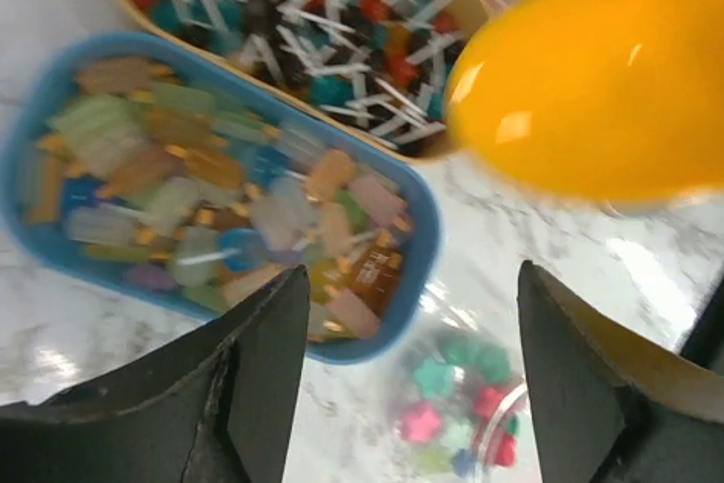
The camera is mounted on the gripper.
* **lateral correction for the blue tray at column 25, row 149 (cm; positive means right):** -16
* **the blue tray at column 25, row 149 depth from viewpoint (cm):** 24
